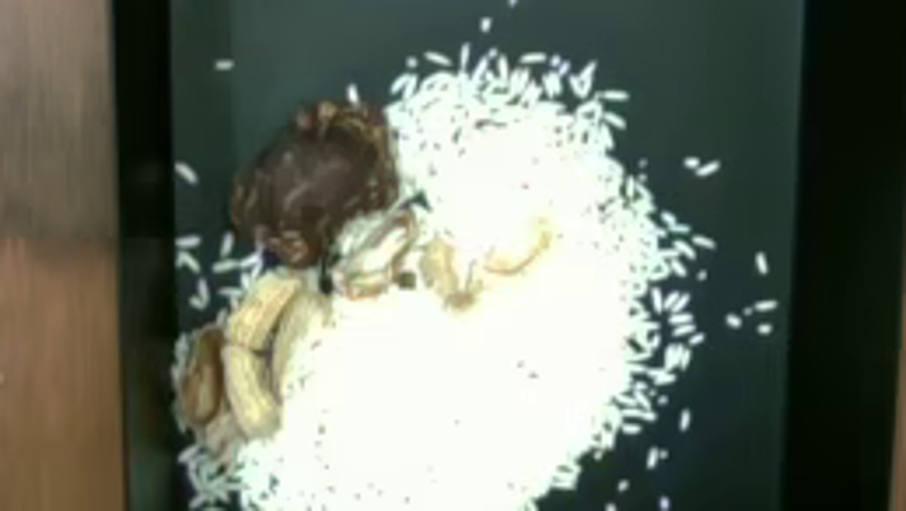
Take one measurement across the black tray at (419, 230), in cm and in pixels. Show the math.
Physical size ≈ 21.0 cm
Edges: (120, 230), (904, 230)
Size in pixels = 904 - 120 = 784 px
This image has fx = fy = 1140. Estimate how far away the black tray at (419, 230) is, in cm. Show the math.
Distance = focal length * physical size / size in pixels = 1140 * 21.0 / 784 = 30.5 cm
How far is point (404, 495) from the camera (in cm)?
30.4
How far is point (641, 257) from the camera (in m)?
0.307
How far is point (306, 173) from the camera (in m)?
0.276
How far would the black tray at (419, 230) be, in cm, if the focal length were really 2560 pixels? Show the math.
Distance = focal length * physical size / size in pixels = 2560 * 21.0 / 784 = 68.6 cm
